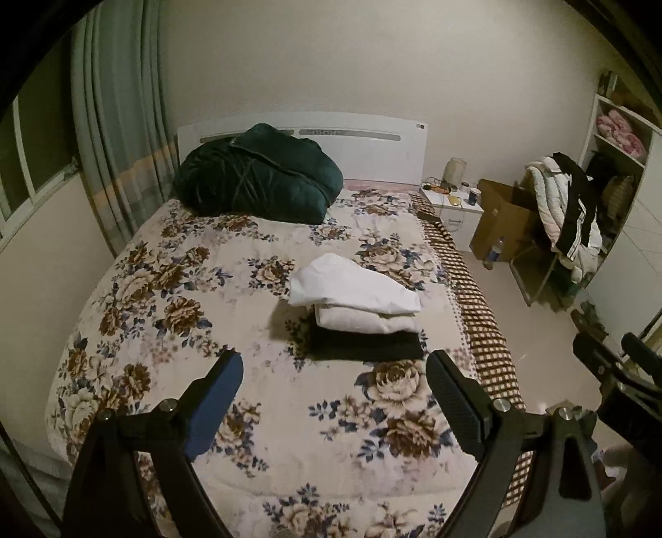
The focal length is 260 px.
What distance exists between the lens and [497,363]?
0.652 meters

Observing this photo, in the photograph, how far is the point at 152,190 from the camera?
1.322 meters

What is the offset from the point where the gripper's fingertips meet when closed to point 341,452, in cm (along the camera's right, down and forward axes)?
(2.5, 37.4, 36.6)

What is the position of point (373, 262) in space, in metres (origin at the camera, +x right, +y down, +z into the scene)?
(0.170, -0.061, 0.987)

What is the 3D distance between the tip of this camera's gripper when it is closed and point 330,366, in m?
0.587

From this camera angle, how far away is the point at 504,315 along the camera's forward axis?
1377 millimetres

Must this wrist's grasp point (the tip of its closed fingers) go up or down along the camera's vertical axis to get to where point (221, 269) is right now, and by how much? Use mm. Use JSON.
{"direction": "up", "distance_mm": 70}

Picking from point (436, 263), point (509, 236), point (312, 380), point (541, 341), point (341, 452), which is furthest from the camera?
point (509, 236)

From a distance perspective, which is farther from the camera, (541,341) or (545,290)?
(545,290)

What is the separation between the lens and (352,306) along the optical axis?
0.600 meters

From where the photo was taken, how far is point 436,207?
1.468 m

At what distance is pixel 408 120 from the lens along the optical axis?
52.52 inches

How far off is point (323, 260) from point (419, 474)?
60.7 cm

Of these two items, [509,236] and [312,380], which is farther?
[509,236]

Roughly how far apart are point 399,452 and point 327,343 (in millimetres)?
348

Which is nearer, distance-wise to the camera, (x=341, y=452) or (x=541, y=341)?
(x=341, y=452)

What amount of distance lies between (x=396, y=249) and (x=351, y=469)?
0.850 metres

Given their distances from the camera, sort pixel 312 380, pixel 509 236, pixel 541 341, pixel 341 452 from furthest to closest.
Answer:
pixel 509 236 > pixel 541 341 > pixel 312 380 > pixel 341 452

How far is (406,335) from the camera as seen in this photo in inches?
26.70

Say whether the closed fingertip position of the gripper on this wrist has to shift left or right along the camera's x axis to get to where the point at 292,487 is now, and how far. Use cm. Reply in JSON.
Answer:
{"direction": "left", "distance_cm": 8.7}

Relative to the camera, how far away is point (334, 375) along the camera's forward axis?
0.657 m

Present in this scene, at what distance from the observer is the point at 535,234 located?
1423 millimetres

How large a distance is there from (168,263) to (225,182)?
1.515 feet

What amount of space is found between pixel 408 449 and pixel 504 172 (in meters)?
2.038

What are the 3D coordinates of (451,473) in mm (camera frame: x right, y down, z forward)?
(300, 482, 434)

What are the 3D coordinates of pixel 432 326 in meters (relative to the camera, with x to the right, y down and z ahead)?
(0.326, 0.153, 0.759)

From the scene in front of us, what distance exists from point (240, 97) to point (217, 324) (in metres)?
1.412
